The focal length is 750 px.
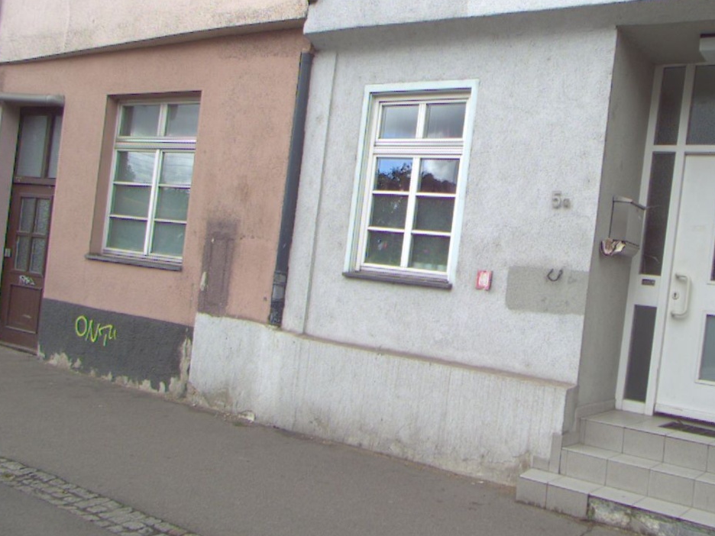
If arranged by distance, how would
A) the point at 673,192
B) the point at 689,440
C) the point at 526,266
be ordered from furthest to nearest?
the point at 673,192 → the point at 526,266 → the point at 689,440

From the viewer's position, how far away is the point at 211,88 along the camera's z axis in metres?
8.19

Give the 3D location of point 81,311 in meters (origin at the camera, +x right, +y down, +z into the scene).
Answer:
(-3.15, 0.49, 9.20)

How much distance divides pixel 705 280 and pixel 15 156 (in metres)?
8.90

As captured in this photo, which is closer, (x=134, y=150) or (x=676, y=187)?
(x=676, y=187)

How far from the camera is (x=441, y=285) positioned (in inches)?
245

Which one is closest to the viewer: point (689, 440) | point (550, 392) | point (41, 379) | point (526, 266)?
point (689, 440)

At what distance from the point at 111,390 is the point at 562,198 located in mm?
5212

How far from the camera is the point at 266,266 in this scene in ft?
24.5

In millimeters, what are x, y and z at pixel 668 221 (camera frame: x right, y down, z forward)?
(3067, -444, 7126)

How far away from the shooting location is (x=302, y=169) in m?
7.37

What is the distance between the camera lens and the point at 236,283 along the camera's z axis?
304 inches

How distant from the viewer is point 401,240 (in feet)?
22.8

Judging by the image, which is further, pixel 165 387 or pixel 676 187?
pixel 165 387

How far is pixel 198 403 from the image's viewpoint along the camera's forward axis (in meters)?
7.82

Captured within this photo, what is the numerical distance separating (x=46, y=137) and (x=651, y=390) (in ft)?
26.5

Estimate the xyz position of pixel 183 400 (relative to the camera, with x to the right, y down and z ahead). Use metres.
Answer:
(-1.76, 1.31, 7.99)

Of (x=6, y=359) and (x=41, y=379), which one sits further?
(x=6, y=359)

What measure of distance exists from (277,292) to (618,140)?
3.42 m

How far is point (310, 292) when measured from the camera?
23.6 ft

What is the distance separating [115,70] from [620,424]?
6794mm

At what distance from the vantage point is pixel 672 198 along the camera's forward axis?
719 cm

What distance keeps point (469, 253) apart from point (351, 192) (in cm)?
142
